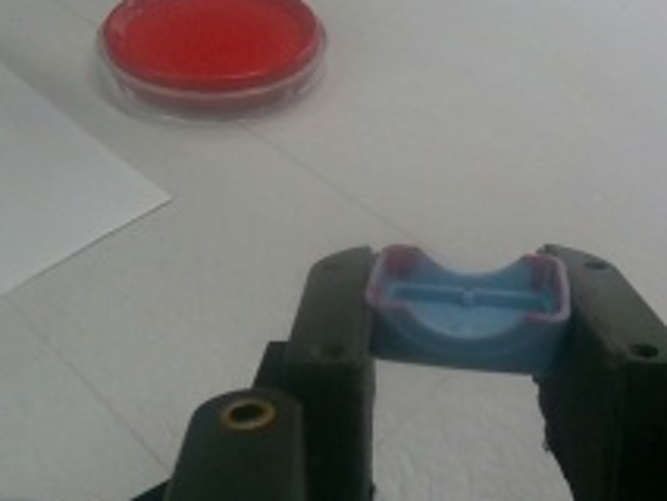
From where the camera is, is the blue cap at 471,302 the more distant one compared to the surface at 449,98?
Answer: nope
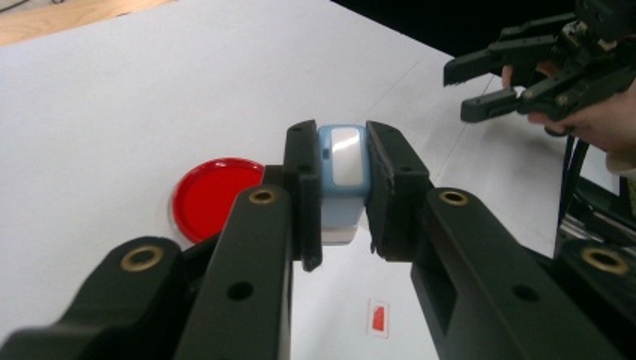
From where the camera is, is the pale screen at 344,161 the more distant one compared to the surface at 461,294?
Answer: yep
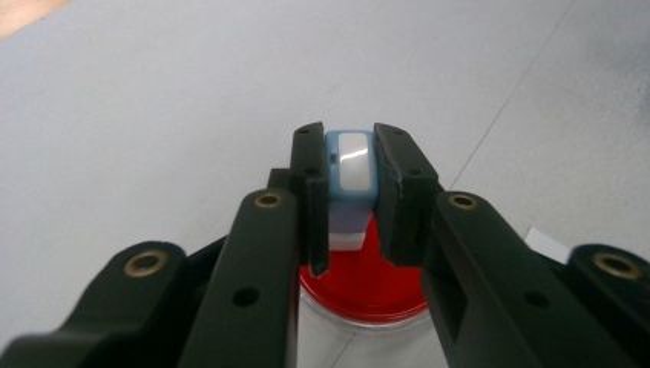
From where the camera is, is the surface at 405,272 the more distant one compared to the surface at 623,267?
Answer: yep
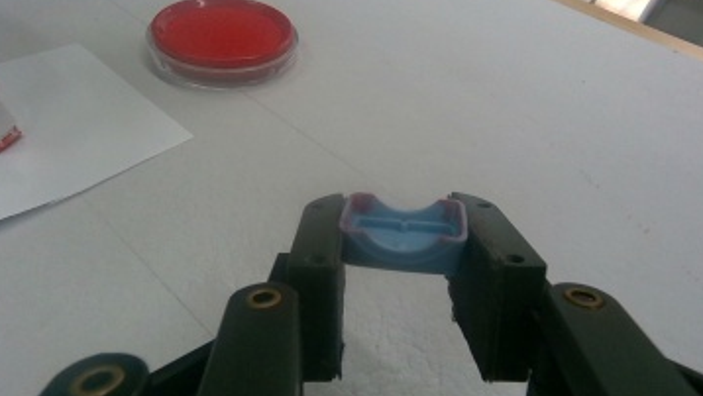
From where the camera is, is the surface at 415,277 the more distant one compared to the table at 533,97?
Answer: nope
